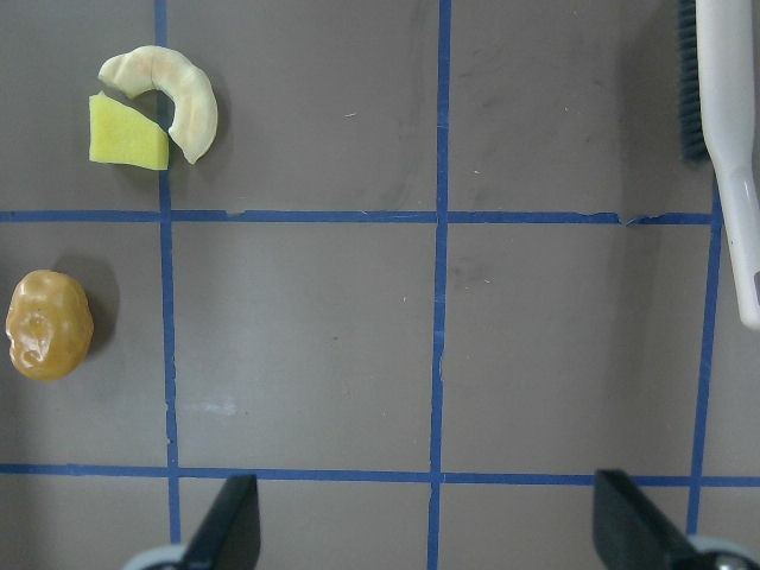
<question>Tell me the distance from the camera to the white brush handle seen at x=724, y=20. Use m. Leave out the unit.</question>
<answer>0.401</answer>
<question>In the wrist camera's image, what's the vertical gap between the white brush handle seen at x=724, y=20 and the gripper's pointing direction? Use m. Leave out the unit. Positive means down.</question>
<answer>-0.227</answer>
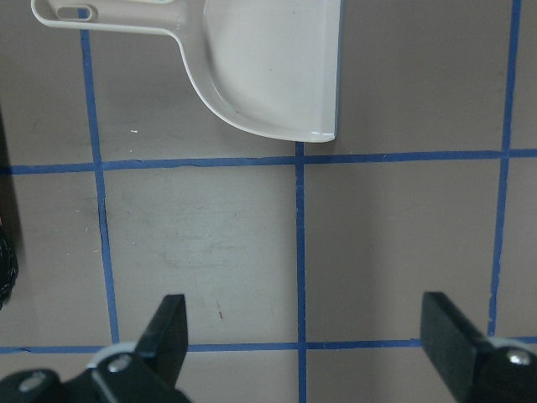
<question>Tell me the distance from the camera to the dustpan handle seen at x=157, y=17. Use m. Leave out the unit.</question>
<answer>0.371</answer>
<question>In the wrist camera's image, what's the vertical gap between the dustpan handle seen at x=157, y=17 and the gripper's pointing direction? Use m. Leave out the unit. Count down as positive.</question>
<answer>-0.164</answer>
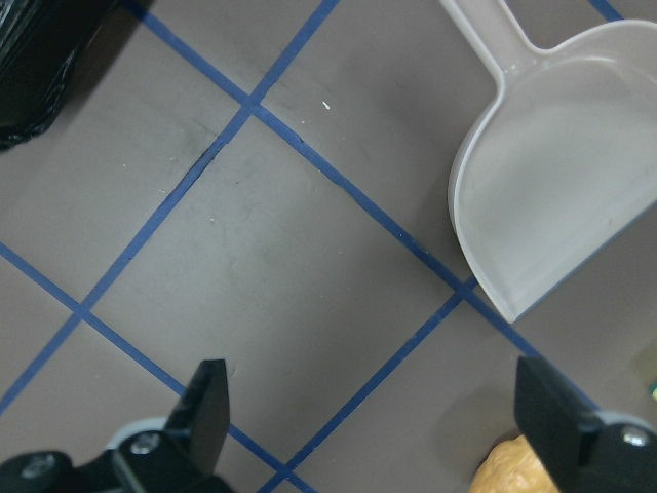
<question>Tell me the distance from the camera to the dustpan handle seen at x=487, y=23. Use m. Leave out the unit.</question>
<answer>0.312</answer>
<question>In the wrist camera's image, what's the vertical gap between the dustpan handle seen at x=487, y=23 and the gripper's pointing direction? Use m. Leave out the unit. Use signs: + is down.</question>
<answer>-0.148</answer>
